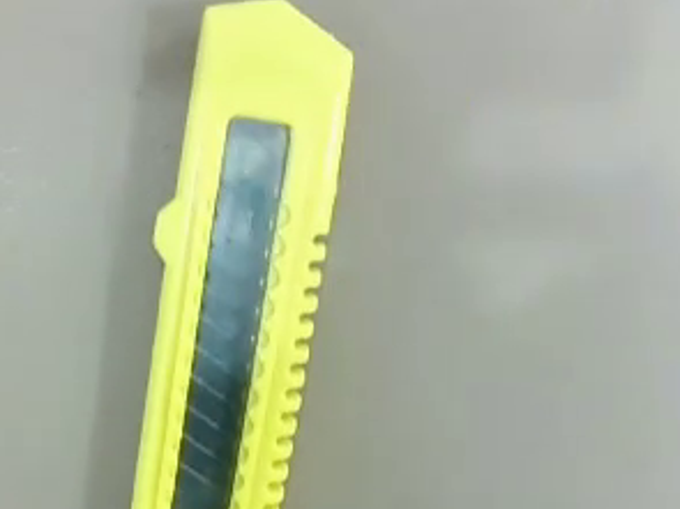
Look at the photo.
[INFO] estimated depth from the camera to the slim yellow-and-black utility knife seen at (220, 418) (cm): 12.5
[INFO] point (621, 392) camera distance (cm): 14.6
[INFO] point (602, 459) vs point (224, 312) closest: point (224, 312)
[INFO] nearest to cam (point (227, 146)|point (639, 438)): point (227, 146)
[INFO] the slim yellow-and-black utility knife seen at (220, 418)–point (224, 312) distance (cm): 1.7
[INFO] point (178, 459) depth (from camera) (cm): 12.5
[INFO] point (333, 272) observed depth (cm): 13.2
